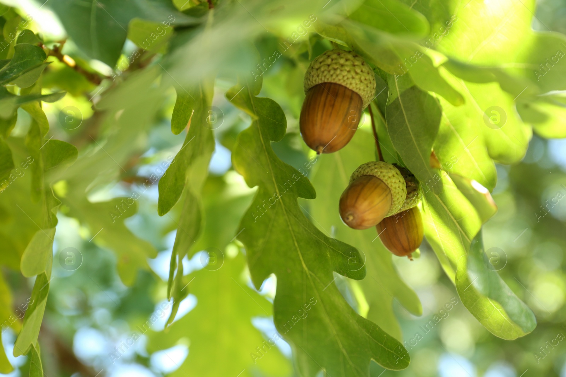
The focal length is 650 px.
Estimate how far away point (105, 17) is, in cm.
15.6
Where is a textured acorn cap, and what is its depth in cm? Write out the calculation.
Pixel: (342, 73)
Edges: (311, 64), (375, 82)
Apparent span = √((375 - 311)² + (82 - 64)²) = 66 px
True span ≈ 1.9 cm
Depth = focal length · true span / apparent span = 650 · 1.9 / 66 = 18.7 cm
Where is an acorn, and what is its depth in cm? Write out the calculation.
Pixel: (334, 99)
Edges: (318, 152), (349, 51)
Apparent span = √((349 - 318)² + (152 - 51)²) = 106 px
True span ≈ 3.0 cm
Depth = focal length · true span / apparent span = 650 · 3.0 / 106 = 18.4 cm
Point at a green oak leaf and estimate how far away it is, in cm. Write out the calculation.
Pixel: (186, 181)
Edges: (169, 322), (200, 84)
Apparent span = √((200 - 169)² + (322 - 84)²) = 240 px
True span ≈ 6.6 cm
Depth = focal length · true span / apparent span = 650 · 6.6 / 240 = 17.9 cm
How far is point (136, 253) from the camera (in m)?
0.280
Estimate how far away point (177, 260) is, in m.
0.183
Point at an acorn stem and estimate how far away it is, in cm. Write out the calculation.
Pixel: (375, 133)
Edges: (369, 102), (381, 160)
Apparent span = √((381 - 369)² + (160 - 102)²) = 59 px
True span ≈ 1.8 cm
Depth = focal length · true span / apparent span = 650 · 1.8 / 59 = 19.8 cm
